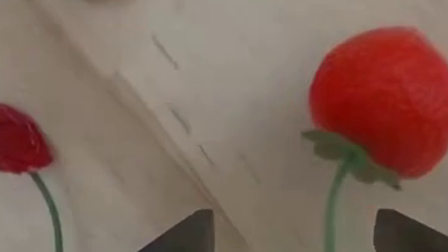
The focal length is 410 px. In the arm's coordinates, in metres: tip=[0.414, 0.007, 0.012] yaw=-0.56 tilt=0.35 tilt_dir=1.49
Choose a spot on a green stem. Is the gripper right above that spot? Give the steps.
Green stem: at (332, 223)
Going straight down, the gripper lands at: (307, 208)
Offset right in the picture ~ 0.008 m
Offset up in the picture ~ -0.004 m
Picture right, in the arm's axes = (cos(yaw), sin(yaw)) = (cos(-0.56), sin(-0.56)) = (0.847, -0.531)
Picture up, in the arm's axes = (-sin(yaw), cos(yaw)) = (0.531, 0.847)
Move = offset right * picture right + offset up * picture up = 0.008 * (0.847, -0.531) + (-0.004) * (0.531, 0.847) = (0.005, -0.008) m
Goal = tip + move = (0.414, 0.007) + (0.005, -0.008) = (0.419, -0.001) m
Distance to move = sqrt(0.005**2 + (-0.008)**2) = 0.009 m
Lined up (within 0.02 m)? 0.009 < 0.02, so yes
